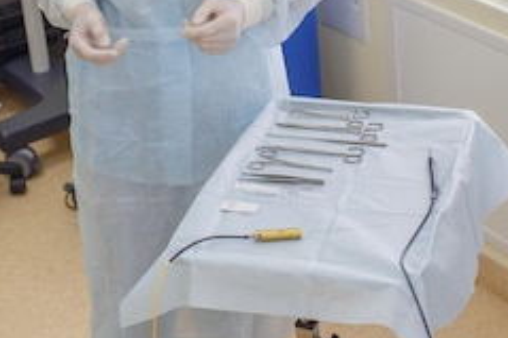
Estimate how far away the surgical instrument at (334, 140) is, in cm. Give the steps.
Edge pixels: (266, 137), (387, 143)
Actual size ≈ 17.8 cm
Apparent size = √((387 - 266)² + (143 - 137)²) = 121 px
Focal length ≈ 1270 px
Depth = focal length · actual size / apparent size = 1270 · 17.8 / 121 = 186.8 cm
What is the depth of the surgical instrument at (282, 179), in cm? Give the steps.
Edge pixels: (241, 176), (324, 182)
Actual size ≈ 11.8 cm
Apparent size = √((324 - 241)² + (182 - 176)²) = 83 px
Depth = focal length · actual size / apparent size = 1270 · 11.8 / 83 = 180.6 cm
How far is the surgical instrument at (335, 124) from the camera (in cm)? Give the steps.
Edge pixels: (275, 122), (383, 128)
Actual size ≈ 16.2 cm
Apparent size = √((383 - 275)² + (128 - 122)²) = 108 px
Depth = focal length · actual size / apparent size = 1270 · 16.2 / 108 = 190.5 cm
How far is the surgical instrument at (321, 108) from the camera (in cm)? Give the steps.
Edge pixels: (283, 103), (371, 115)
Actual size ≈ 13.8 cm
Apparent size = √((371 - 283)² + (115 - 103)²) = 89 px
Depth = focal length · actual size / apparent size = 1270 · 13.8 / 89 = 196.9 cm
